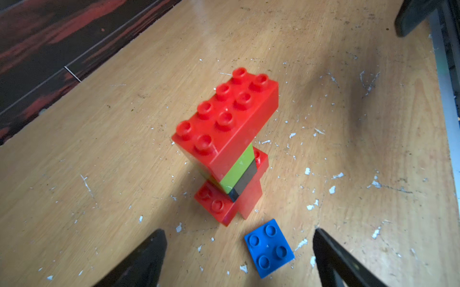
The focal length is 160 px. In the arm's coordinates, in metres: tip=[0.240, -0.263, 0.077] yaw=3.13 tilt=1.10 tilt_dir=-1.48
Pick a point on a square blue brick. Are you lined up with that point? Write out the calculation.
Square blue brick: at (268, 248)
Spot straight below the gripper: (247, 245)
Offset right in the picture ~ 0.017 m
Offset up in the picture ~ -0.002 m
Picture right, in the arm's axes = (cos(yaw), sin(yaw)) = (cos(3.13), sin(3.13)) = (-1.000, 0.012)
Picture up, in the arm's axes = (-sin(yaw), cos(yaw)) = (-0.012, -1.000)
Move = offset right * picture right + offset up * picture up = 0.017 * (-1.000, 0.012) + (-0.002) * (-0.012, -1.000) = (-0.017, 0.002) m
New position = tip + move = (0.240, -0.263) + (-0.017, 0.002) = (0.223, -0.261) m
Length of the move = sqrt((-0.017)**2 + 0.002**2) = 0.017 m
Lined up (within 0.02 m)? 0.017 < 0.02, so yes
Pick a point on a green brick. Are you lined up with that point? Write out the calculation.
Green brick: at (238, 169)
Spot straight below the gripper: (247, 245)
Offset right in the picture ~ 0.006 m, ignoring height (the point only appears left of the landing spot because of the viewpoint)
Offset up in the picture ~ 0.032 m
Picture right, in the arm's axes = (cos(yaw), sin(yaw)) = (cos(3.13), sin(3.13)) = (-1.000, 0.012)
Picture up, in the arm's axes = (-sin(yaw), cos(yaw)) = (-0.012, -1.000)
Move = offset right * picture right + offset up * picture up = 0.006 * (-1.000, 0.012) + 0.032 * (-0.012, -1.000) = (-0.006, -0.032) m
New position = tip + move = (0.240, -0.263) + (-0.006, -0.032) = (0.234, -0.295) m
Length of the move = sqrt((-0.006)**2 + (-0.032)**2) = 0.033 m
Lined up (within 0.02 m)? 0.033 >= 0.02, so no
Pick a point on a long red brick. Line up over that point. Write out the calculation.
Long red brick: at (223, 106)
Spot straight below the gripper: (247, 245)
Offset right in the picture ~ 0.002 m
Offset up in the picture ~ 0.054 m
Picture right, in the arm's axes = (cos(yaw), sin(yaw)) = (cos(3.13), sin(3.13)) = (-1.000, 0.012)
Picture up, in the arm's axes = (-sin(yaw), cos(yaw)) = (-0.012, -1.000)
Move = offset right * picture right + offset up * picture up = 0.002 * (-1.000, 0.012) + 0.054 * (-0.012, -1.000) = (-0.003, -0.054) m
New position = tip + move = (0.240, -0.263) + (-0.003, -0.054) = (0.237, -0.317) m
Length of the move = sqrt((-0.003)**2 + (-0.054)**2) = 0.054 m
Lined up before the move (within 0.02 m)? 0.054 >= 0.02, so no
